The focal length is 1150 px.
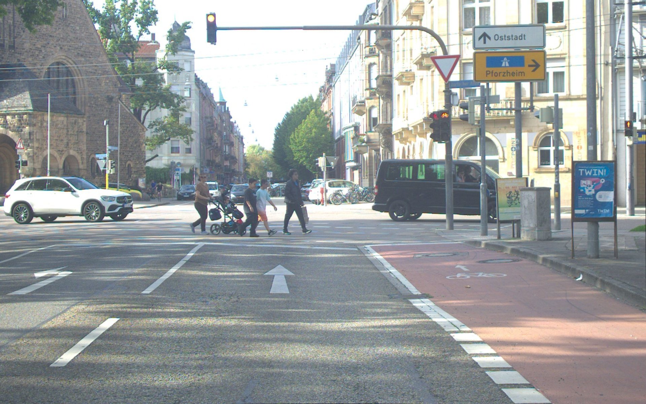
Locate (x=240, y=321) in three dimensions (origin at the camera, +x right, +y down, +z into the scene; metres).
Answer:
(-0.83, 1.27, 11.87)

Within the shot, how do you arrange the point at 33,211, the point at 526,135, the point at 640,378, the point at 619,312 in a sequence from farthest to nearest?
1. the point at 526,135
2. the point at 33,211
3. the point at 619,312
4. the point at 640,378

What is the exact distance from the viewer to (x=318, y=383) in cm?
840

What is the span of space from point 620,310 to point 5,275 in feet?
32.7

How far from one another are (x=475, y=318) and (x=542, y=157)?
161 ft

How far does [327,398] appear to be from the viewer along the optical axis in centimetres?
787

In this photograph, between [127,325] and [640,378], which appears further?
[127,325]

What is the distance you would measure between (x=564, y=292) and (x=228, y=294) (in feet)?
14.1

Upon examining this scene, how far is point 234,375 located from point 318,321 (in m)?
3.39

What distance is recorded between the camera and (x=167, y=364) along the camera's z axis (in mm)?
9284

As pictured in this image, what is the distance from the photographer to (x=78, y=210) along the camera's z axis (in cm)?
4020

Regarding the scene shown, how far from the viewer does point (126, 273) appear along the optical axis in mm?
17876

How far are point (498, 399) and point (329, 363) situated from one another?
189 cm

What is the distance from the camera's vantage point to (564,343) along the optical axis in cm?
1030

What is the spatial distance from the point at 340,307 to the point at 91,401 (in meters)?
5.93

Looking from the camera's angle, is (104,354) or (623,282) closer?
(104,354)

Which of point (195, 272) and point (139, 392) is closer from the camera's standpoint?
point (139, 392)

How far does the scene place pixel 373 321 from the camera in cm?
1204

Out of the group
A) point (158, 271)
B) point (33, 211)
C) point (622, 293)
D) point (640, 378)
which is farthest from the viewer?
point (33, 211)

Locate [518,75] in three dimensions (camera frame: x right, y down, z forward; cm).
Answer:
(410, -250, 2384)

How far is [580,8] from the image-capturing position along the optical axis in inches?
2336

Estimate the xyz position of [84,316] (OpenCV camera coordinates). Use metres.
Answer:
(-2.52, 1.25, 12.31)

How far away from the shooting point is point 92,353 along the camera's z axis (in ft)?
31.9
